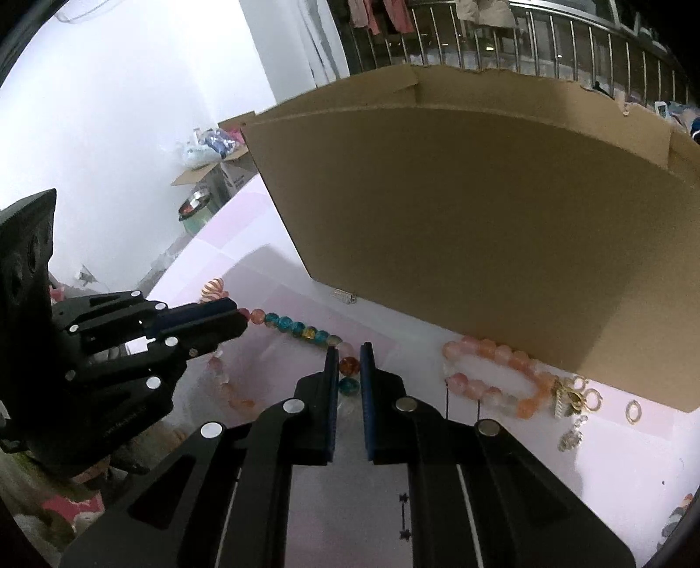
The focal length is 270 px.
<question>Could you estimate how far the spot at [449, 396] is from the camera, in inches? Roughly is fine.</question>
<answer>5 in</answer>
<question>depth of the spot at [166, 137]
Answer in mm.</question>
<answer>1029 mm</answer>
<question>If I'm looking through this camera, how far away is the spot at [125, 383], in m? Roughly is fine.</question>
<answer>0.08 m</answer>
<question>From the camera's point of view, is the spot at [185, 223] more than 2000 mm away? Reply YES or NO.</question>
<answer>NO</answer>
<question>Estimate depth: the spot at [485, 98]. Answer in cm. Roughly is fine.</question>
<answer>19 cm</answer>
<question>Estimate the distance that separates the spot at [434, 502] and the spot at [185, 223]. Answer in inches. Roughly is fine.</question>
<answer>50 in</answer>
